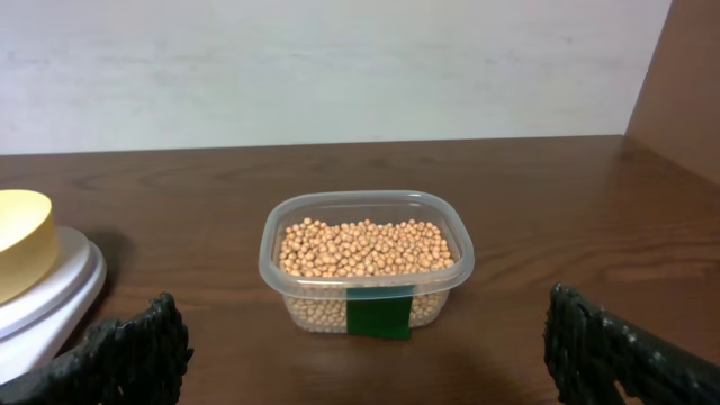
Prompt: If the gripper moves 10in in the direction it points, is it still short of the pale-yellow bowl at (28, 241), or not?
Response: No

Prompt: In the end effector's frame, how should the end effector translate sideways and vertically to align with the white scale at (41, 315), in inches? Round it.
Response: Left by 9in; down by 5in

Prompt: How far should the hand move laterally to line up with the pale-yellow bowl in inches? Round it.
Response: Left by 9in

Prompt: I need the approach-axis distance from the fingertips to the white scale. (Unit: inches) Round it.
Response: 5in

